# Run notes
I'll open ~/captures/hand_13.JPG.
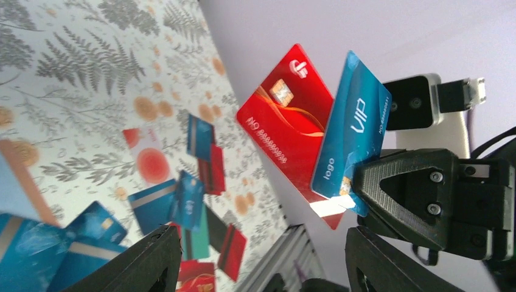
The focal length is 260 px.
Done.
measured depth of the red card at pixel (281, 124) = 12.2 cm.
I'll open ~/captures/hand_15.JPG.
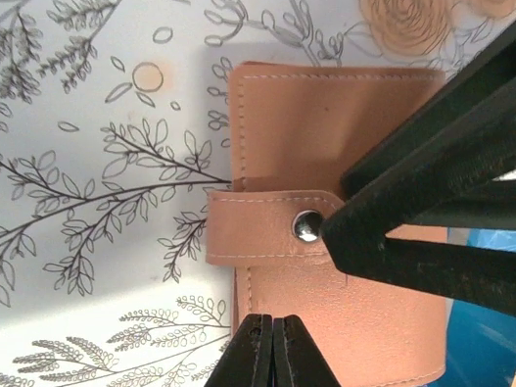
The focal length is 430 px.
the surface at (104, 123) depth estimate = 12.8 cm.
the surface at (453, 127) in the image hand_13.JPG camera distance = 19.9 cm.
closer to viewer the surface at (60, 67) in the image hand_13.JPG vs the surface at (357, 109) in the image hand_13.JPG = The surface at (357, 109) in the image hand_13.JPG.
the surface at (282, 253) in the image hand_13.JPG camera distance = 57.8 cm.
